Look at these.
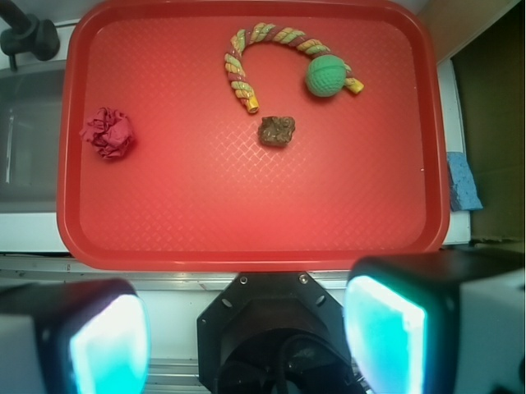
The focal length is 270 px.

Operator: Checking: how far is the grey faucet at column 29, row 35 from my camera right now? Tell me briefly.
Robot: Roughly 0.268 m.
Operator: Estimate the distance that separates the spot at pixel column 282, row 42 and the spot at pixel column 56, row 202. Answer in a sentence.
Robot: It's about 0.303 m.
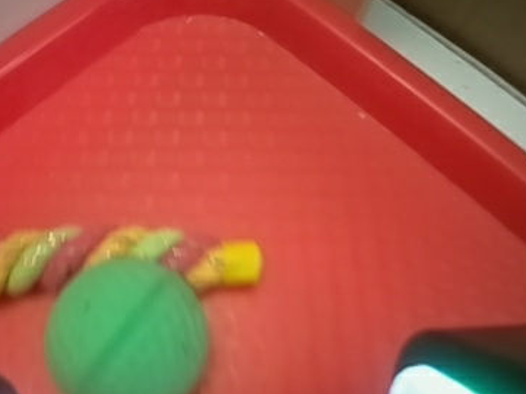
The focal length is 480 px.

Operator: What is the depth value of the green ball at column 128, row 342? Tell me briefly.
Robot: Estimated at 0.105 m.
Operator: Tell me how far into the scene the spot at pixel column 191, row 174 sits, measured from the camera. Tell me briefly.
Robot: Approximately 0.162 m.
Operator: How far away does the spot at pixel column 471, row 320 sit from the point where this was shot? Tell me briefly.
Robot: Maybe 0.156 m.
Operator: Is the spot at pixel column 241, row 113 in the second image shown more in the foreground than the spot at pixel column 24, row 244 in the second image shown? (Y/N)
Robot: N
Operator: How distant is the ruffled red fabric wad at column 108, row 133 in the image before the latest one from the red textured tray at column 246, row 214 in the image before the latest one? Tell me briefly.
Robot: About 0.160 m apart.
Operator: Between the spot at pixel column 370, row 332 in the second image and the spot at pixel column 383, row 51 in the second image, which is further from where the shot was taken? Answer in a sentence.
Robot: The farther one is the spot at pixel column 383, row 51 in the second image.
